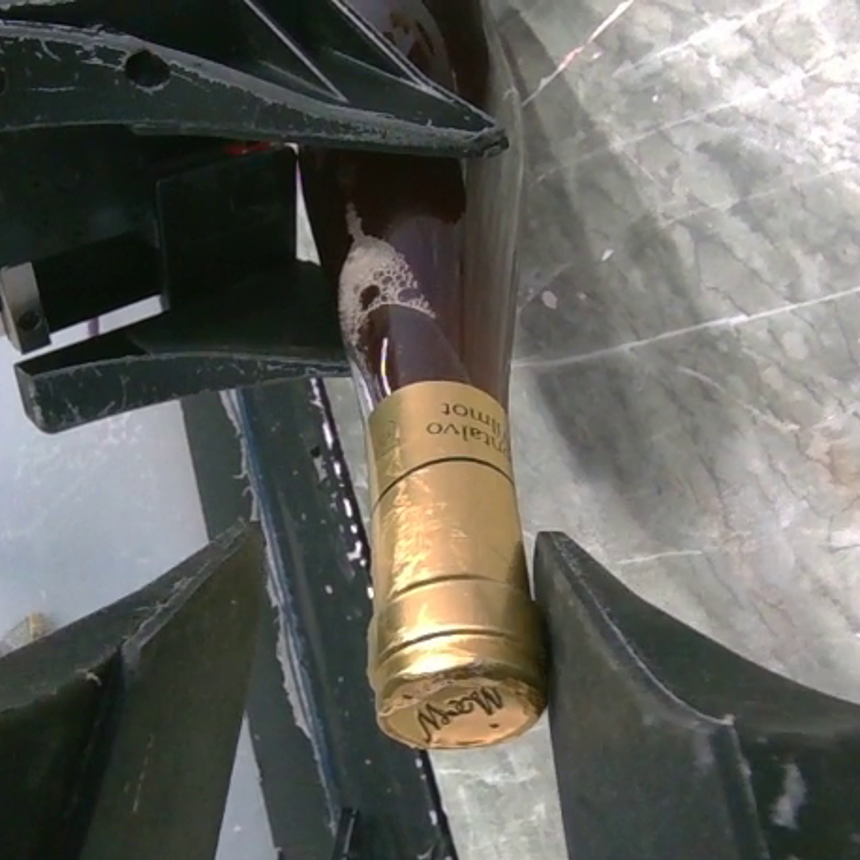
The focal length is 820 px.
Tell me the x, y and z of the wine bottle as seen from the camera, in millimetres, with x right, y down, z forward. Answer: -3, -54, 189
